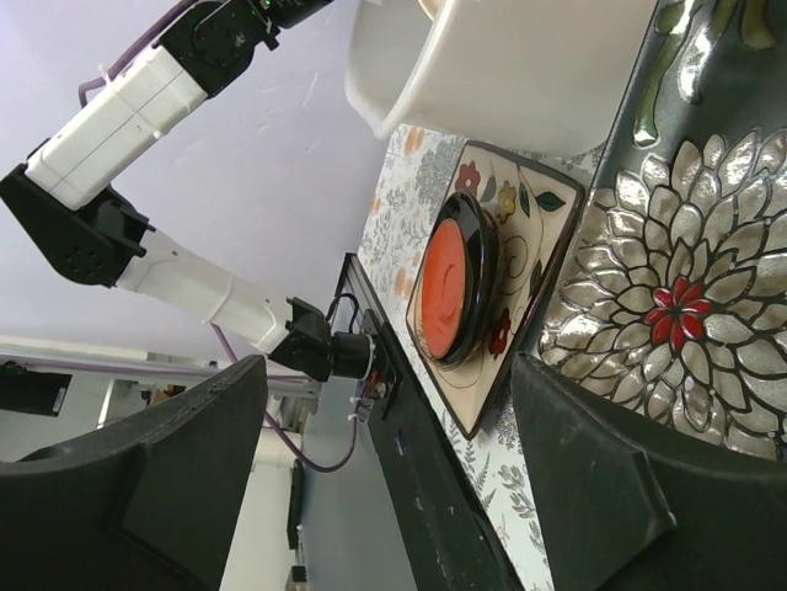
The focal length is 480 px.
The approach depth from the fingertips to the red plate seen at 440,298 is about twenty-one centimetres.
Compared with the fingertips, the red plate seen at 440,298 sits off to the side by four centimetres to the right.
